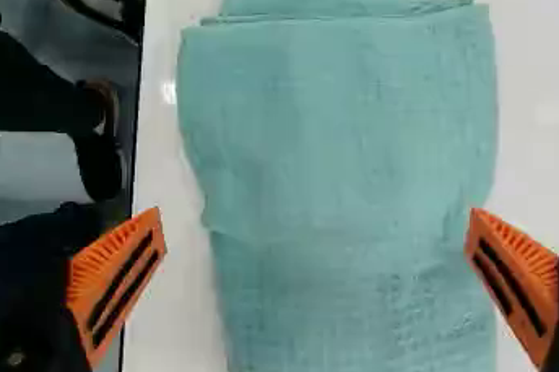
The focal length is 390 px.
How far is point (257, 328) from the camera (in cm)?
21.7
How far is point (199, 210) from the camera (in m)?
0.230
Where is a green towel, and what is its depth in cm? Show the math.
Position in the image: (338, 101)
Edges: (203, 191), (486, 191)
Size in pixels = 486 - 203 = 283 px
True size ~ 16.6 cm
Distance from the camera = focal length * true size / size in pixels = 390 * 16.6 / 283 = 22.9 cm
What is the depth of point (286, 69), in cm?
22.6
